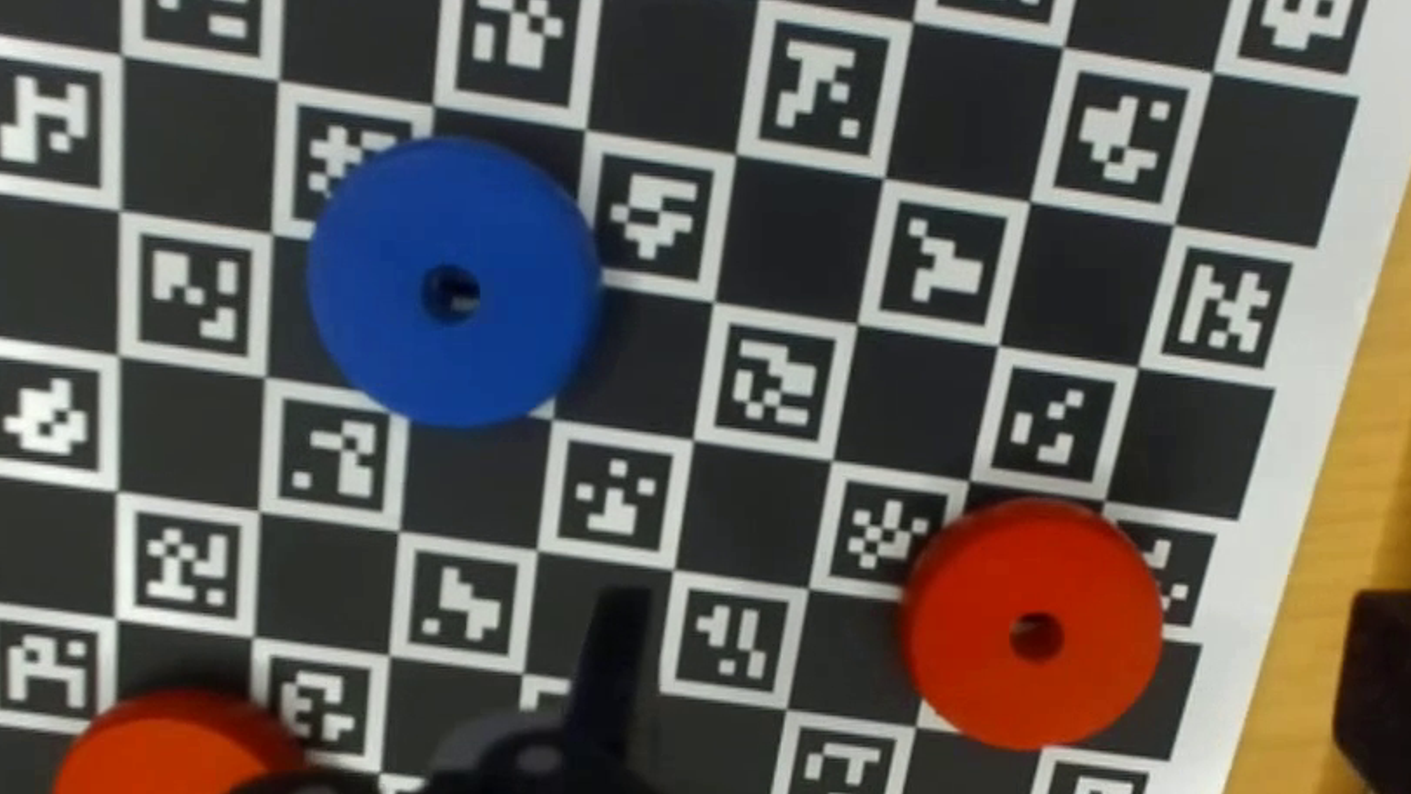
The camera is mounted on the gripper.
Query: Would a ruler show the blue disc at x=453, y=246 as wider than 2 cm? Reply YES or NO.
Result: YES
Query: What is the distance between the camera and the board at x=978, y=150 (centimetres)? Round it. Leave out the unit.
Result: 17
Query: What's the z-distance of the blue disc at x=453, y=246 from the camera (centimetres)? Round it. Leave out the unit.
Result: 16
